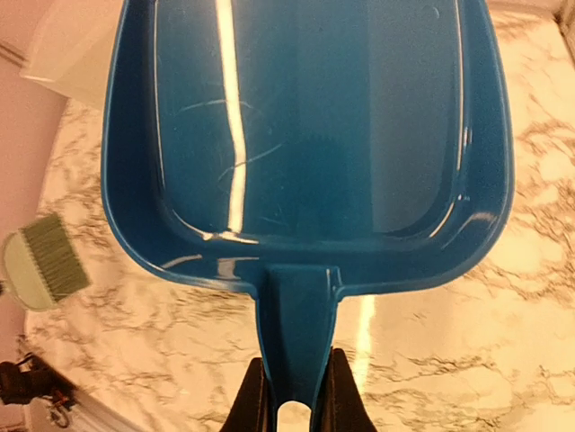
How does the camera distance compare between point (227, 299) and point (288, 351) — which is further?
point (227, 299)

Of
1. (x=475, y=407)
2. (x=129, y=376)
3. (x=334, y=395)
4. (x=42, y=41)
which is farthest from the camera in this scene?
(x=42, y=41)

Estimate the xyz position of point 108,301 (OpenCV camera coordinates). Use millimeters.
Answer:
(-299, 152, 469)

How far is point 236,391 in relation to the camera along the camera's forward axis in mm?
354

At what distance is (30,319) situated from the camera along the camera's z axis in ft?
1.891

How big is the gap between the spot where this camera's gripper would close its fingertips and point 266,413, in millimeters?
31

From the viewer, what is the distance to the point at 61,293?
1.109 feet

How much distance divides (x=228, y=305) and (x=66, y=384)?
0.476m

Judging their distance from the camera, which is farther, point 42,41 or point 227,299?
point 42,41

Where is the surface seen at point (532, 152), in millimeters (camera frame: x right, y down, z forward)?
(303, -74, 282)

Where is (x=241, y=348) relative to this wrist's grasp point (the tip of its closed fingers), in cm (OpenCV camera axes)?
(-5.0, 11.8, 27.2)

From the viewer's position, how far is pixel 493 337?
262 millimetres

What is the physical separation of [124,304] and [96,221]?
17.7cm

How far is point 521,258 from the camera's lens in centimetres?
26.8

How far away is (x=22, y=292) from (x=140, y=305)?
18.8 centimetres

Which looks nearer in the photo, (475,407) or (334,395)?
(334,395)

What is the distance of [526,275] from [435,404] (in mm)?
174

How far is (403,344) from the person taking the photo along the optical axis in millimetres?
299

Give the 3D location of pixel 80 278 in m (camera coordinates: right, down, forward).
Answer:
(-0.275, 0.089, 0.361)

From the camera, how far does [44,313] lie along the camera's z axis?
1.808ft

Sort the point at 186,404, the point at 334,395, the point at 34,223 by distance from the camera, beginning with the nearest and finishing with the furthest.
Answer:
the point at 334,395
the point at 34,223
the point at 186,404

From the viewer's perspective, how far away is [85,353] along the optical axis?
0.472m

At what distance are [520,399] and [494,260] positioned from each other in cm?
16.8

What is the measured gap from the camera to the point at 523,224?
0.900 ft

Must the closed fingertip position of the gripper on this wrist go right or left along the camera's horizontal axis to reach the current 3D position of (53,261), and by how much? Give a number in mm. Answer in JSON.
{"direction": "left", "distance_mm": 308}

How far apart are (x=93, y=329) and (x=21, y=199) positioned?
1.522 ft

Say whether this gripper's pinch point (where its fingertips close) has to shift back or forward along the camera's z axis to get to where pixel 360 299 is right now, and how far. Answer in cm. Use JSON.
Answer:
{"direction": "forward", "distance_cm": 23.4}
